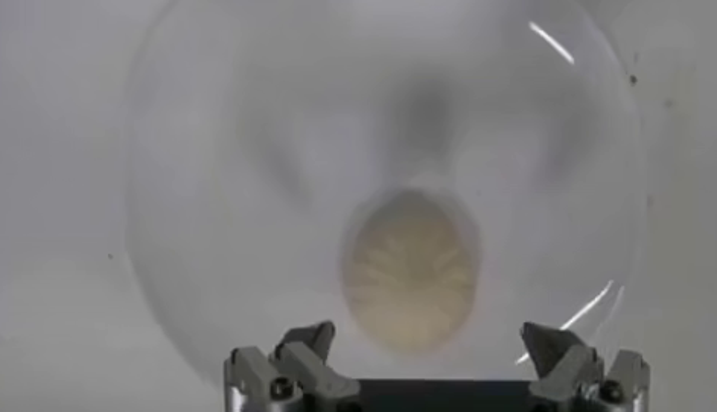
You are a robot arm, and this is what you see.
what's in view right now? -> A beige bun-like item with radial ridges, a large pale round dish-like object around it, and two dark gripper jaws at the bottom edge.
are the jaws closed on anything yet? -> No, the jaws are apart with nothing held between them.
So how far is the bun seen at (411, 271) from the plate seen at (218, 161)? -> 13.2 cm
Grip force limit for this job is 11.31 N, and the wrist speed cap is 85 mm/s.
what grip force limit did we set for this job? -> The grip force limit is 11.31 N.
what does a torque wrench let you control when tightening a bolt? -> The tightening torque applied.
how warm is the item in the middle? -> Can't tell temperature from a photo.
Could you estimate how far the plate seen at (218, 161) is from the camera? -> 30.1 cm
